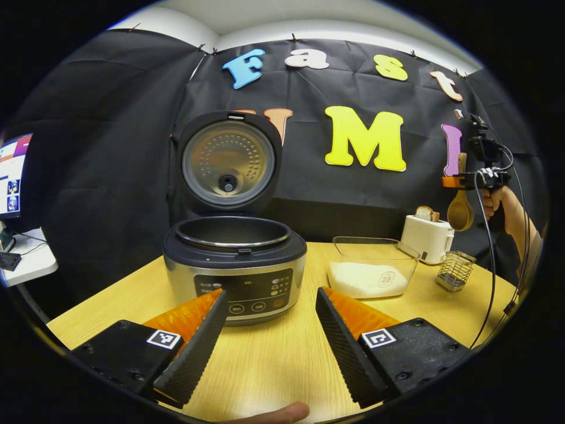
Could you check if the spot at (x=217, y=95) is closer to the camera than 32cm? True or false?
false
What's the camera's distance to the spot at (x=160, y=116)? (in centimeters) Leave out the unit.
64.2
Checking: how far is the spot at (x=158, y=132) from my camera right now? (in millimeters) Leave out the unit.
654
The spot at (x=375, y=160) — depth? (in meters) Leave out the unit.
0.624
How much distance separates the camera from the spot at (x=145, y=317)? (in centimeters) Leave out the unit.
17.7
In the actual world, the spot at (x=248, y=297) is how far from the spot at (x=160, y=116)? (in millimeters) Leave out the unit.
951
